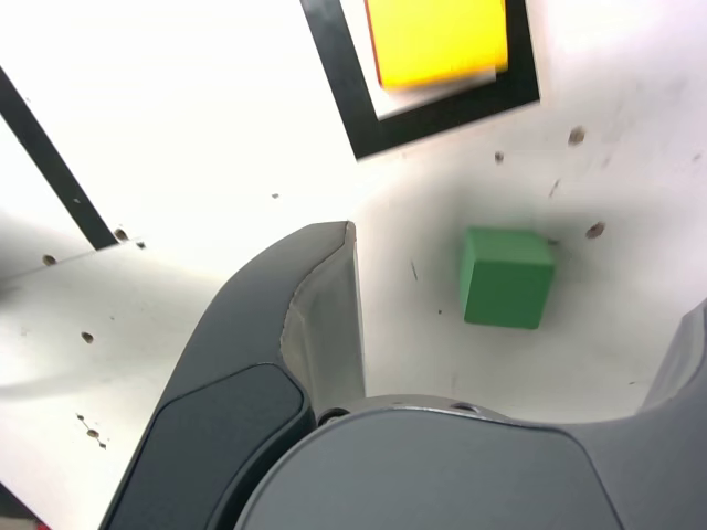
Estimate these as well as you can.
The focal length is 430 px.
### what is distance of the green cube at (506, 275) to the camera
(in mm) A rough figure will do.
214 millimeters

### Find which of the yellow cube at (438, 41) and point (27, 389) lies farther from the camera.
Point (27, 389)

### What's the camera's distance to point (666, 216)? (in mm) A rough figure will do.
231 millimeters

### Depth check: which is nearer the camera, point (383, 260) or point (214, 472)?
Point (214, 472)

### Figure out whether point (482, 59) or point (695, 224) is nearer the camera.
Point (482, 59)

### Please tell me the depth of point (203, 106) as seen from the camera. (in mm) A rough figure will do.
234 millimeters

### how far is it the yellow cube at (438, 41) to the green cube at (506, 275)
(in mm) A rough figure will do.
113 millimeters

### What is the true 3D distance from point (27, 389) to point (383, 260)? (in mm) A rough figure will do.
336 millimeters

